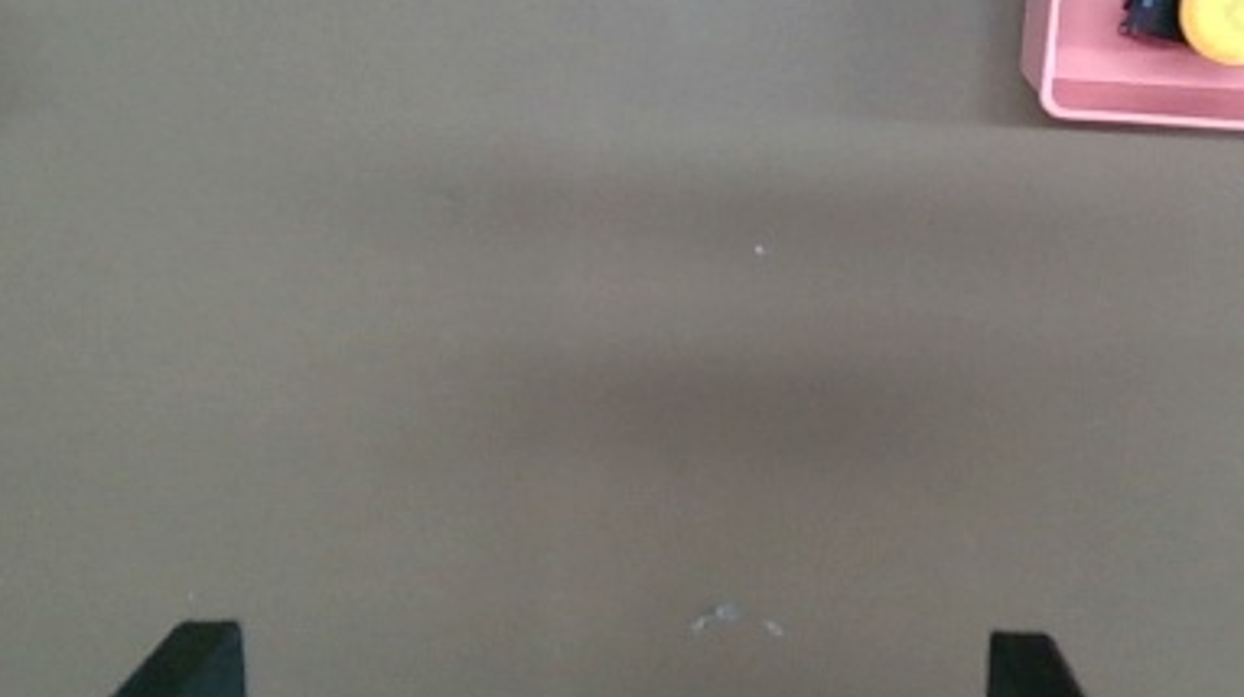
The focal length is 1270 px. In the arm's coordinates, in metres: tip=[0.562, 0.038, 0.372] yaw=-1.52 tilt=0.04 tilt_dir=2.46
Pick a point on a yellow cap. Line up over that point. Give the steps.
Yellow cap: pixel (1235, 1)
Spot straight below the gripper: (700, 216)
Gap right in the picture: about 0.191 m
Gap up in the picture: about 0.086 m
Picture right, in the arm's axes = (cos(yaw), sin(yaw)) = (cos(-1.52), sin(-1.52)) = (0.051, -0.999)
Picture up, in the arm's axes = (-sin(yaw), cos(yaw)) = (0.999, 0.051)
Move = gap right * picture right + gap up * picture up = 0.191 * (0.051, -0.999) + 0.086 * (0.999, 0.051) = (0.096, -0.186) m
Target = tip + move = (0.562, 0.038) + (0.096, -0.186) = (0.658, -0.148) m
Distance to move = sqrt(0.096^2 + (-0.186)^2) = 0.209 m
Lined up before the move (within 0.02 m)? 0.209 >= 0.02, so no
